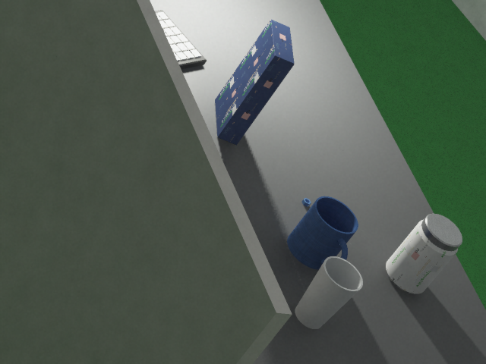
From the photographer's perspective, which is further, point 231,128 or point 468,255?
point 468,255

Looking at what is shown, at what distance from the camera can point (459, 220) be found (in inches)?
191.03

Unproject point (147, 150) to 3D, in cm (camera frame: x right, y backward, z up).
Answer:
(-10.7, -208.1, 3.5)

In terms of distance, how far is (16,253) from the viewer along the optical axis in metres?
2.296

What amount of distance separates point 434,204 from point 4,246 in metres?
2.649

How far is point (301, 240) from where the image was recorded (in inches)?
116.06

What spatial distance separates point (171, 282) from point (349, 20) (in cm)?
338.2

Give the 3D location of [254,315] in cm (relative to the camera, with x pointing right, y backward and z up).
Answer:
(1.1, -188.4, -13.6)

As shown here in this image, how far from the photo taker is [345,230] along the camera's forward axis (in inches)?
117.41

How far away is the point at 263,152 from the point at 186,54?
224mm

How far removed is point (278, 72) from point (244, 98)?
77mm

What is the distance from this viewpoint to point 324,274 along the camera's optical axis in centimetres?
279.3

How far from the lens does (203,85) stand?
3181 millimetres

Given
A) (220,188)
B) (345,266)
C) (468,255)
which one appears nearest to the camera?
(220,188)

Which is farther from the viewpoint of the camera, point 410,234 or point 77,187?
point 410,234

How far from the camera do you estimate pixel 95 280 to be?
7.017 ft

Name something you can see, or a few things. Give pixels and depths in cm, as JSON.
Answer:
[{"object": "cup", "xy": [328, 292], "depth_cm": 279.6}, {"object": "jar", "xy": [424, 253], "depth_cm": 300.0}]

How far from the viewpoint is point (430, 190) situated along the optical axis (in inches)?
192.23
